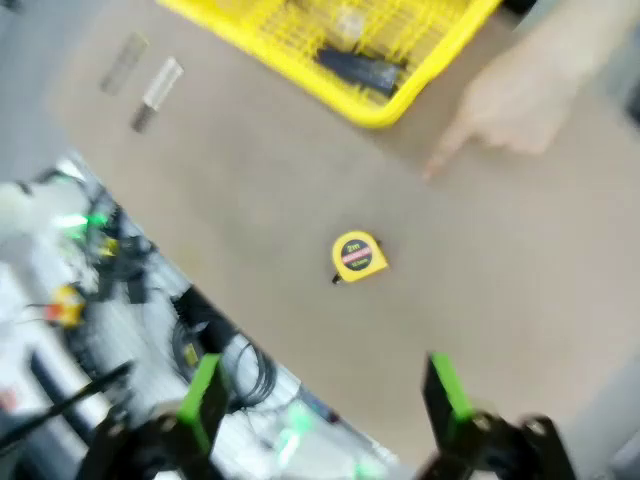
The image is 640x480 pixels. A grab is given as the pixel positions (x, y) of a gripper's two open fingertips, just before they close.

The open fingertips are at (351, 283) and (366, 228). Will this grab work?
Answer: Yes

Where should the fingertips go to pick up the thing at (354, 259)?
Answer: [[340, 228], [367, 282]]

